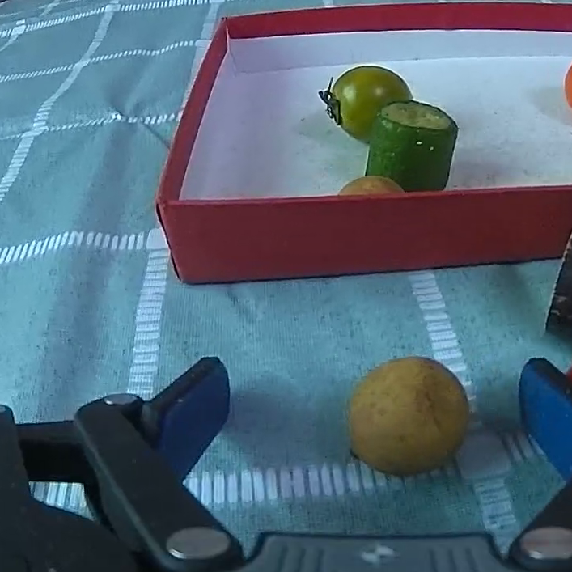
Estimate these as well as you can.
Query: To place the red tray at (256, 166) at the yellowish fruit at (408, 411), which direction across the image would it travel, left or right?
Result: right
Query: In the image, going from the red tray at (256, 166) to the yellowish fruit at (408, 411), is the direction up or down?
Result: down
Query: What depth direction, closer to the camera or farther from it, takes the red tray at (256, 166) to the yellowish fruit at (408, 411)?
Result: closer
Query: From what you can see, is the yellowish fruit at (408, 411) too wide to fit between fingers opened to 60 millimeters? Return a boolean.
Result: false
